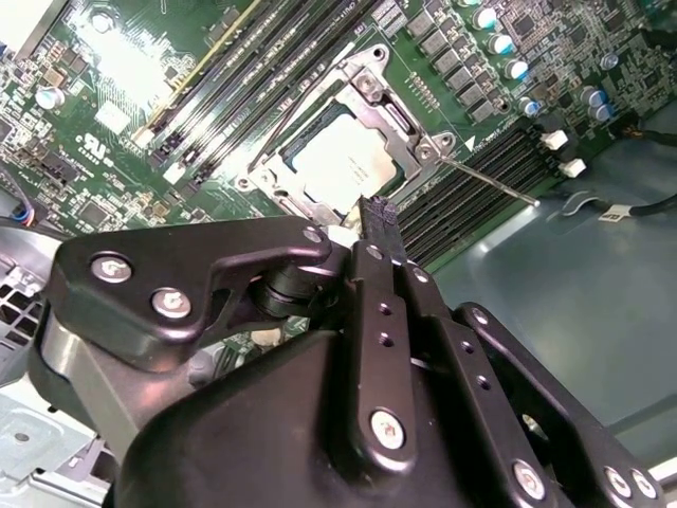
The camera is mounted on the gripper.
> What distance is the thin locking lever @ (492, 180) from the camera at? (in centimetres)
Roughly 22 centimetres.
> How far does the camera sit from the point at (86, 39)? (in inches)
Roughly 7 inches.
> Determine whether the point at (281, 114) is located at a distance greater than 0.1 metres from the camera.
Yes.
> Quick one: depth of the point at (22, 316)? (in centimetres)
Roughly 25 centimetres.
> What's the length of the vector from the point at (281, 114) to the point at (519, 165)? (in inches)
Roughly 5 inches.
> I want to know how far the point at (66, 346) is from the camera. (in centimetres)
Roughly 7 centimetres.
